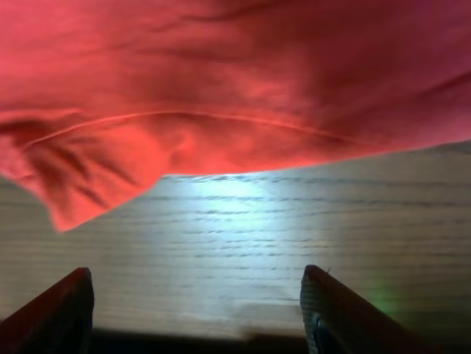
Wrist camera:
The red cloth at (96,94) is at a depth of 13.1 cm.
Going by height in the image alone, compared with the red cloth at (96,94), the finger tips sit lower.
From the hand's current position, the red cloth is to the left.
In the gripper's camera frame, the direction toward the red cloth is up.
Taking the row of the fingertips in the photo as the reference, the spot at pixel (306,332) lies below it.
